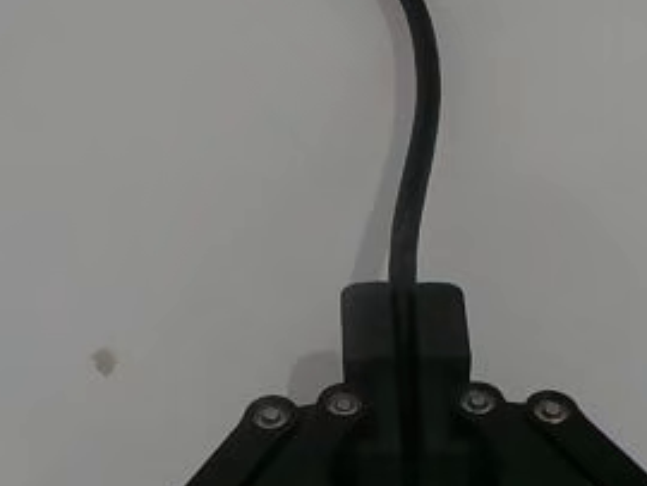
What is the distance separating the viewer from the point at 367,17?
235 millimetres

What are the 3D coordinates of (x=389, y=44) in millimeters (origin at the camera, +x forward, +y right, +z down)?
(230, 16, -48)

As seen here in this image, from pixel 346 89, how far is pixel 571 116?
5.3cm

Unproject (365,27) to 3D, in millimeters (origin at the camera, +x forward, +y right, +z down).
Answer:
(234, 11, -53)

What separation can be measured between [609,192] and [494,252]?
0.029 metres

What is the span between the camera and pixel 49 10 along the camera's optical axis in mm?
247

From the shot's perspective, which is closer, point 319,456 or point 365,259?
point 319,456

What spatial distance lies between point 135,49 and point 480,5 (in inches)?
3.39

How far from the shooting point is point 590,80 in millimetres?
216

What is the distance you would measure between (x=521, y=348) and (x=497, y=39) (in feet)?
0.265

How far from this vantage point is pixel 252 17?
0.239 meters

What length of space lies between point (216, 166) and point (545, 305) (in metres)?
0.080

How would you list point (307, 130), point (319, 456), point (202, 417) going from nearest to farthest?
point (319, 456), point (202, 417), point (307, 130)

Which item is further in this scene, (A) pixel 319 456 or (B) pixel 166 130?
(B) pixel 166 130

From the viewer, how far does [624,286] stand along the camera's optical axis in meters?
0.189

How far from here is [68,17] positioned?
9.65 inches

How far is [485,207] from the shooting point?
20.3 centimetres

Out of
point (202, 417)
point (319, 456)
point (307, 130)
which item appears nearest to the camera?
point (319, 456)

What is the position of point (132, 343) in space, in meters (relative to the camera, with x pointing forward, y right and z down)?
(0.195, -0.039, 0.021)

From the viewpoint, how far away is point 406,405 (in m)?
0.148

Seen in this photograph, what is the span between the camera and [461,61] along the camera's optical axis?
224 millimetres

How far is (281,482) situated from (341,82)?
11.6 cm

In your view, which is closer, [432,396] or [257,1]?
[432,396]
